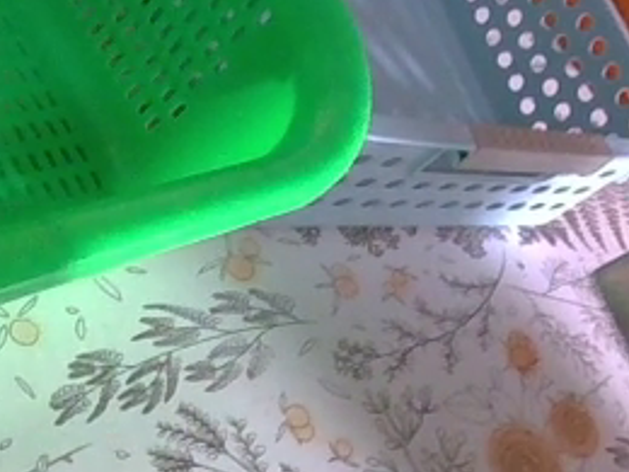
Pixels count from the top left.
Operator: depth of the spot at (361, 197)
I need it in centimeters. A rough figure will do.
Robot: 37
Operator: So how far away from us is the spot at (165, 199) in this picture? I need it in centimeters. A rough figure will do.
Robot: 22
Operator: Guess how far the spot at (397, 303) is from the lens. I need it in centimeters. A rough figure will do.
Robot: 39
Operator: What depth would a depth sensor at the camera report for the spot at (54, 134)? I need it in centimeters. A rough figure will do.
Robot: 33
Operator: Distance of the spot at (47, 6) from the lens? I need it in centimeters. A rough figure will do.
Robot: 35
